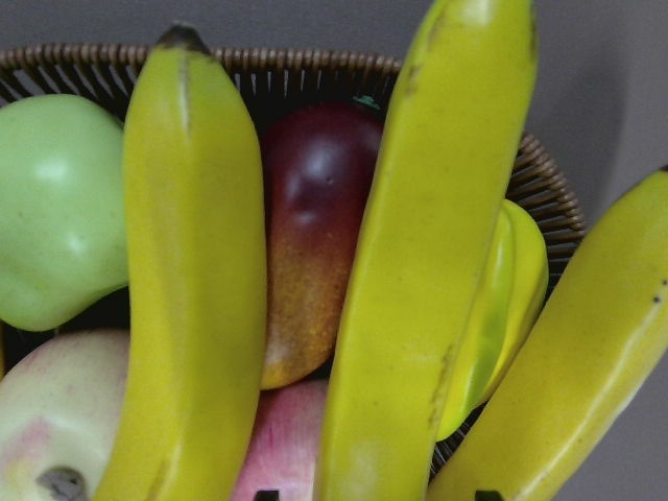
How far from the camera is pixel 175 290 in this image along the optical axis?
134 mm

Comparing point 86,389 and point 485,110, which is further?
point 86,389

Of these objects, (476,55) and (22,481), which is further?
(22,481)

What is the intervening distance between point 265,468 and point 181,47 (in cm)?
13.8

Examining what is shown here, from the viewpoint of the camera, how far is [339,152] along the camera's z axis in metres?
0.161

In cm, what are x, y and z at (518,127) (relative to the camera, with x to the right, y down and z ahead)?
(4.6, -3.0, 12.1)

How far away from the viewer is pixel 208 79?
0.127 m

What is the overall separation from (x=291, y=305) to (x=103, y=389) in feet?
0.253

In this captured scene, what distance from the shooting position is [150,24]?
204 mm

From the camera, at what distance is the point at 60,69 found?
17.5cm

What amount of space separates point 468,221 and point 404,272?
21 mm

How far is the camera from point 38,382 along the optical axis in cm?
17.5

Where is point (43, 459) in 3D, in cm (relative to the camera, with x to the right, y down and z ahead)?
(-10.0, 7.3, 16.5)

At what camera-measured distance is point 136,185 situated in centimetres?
13.4

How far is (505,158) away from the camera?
122 mm

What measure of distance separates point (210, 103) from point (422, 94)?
5.5cm

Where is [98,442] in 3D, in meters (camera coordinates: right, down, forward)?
(-0.082, 0.067, 0.167)

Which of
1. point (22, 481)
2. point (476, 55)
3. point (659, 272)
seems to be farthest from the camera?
point (22, 481)

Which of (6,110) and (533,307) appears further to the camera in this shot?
(533,307)

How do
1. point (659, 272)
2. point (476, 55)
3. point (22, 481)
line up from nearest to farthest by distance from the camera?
point (476, 55), point (659, 272), point (22, 481)

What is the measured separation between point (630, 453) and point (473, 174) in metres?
0.233

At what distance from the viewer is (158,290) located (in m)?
0.137

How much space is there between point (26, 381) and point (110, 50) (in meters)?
0.123
